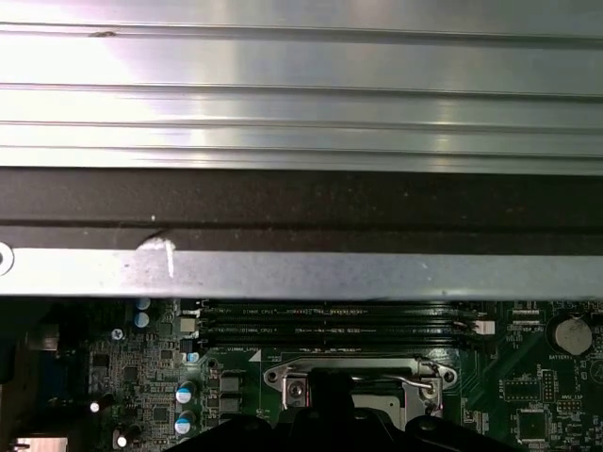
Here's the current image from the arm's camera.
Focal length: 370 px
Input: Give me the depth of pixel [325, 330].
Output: About 19.8 centimetres
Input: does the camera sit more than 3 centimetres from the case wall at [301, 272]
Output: Yes
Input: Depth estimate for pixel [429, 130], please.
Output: About 23.5 centimetres
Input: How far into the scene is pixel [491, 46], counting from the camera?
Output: About 23.9 centimetres
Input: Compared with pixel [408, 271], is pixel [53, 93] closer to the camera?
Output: No
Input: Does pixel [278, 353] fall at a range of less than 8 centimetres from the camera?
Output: No
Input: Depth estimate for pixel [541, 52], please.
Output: About 24.0 centimetres
